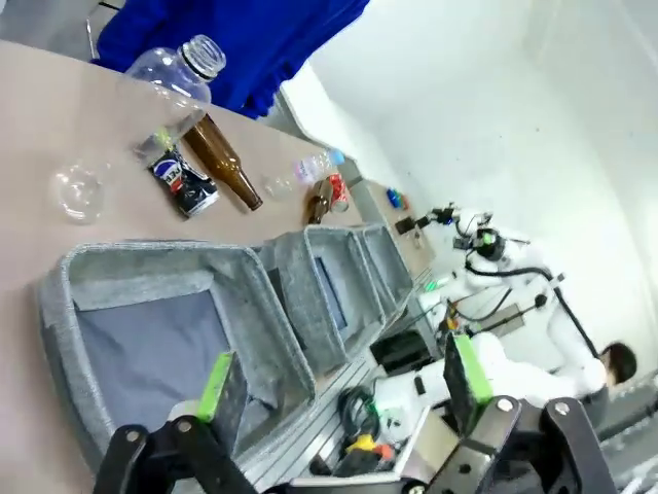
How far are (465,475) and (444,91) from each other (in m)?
4.162

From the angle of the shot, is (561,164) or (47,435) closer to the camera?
(47,435)

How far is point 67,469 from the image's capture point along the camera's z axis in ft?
0.698

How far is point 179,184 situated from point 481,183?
3.726 meters

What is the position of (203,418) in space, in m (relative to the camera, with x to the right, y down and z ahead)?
(-0.037, 0.049, 0.099)

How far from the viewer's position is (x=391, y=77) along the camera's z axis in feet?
10.202

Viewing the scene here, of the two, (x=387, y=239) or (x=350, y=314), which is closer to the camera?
(x=350, y=314)

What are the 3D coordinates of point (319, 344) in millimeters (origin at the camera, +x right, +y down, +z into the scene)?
(-15, 132, 530)

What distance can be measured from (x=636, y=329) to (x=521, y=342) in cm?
160.6

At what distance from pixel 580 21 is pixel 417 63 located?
1.510 m

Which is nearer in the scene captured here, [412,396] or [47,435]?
[47,435]

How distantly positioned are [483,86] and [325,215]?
3430 millimetres

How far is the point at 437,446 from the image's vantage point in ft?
3.534

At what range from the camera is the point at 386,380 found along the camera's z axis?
105.8 centimetres

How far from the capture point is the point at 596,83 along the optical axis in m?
2.276

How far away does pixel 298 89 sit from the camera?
137.5 cm

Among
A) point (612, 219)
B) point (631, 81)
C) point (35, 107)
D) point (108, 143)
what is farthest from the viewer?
point (612, 219)

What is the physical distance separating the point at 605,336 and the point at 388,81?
3577 mm

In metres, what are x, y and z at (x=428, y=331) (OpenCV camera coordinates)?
(0.562, 0.451, 2.045)

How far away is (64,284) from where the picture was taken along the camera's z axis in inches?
8.74

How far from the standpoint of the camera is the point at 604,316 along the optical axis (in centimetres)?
329.8

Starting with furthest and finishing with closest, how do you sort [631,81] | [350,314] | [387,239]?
[631,81] → [387,239] → [350,314]

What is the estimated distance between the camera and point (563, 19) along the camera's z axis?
7.046 ft
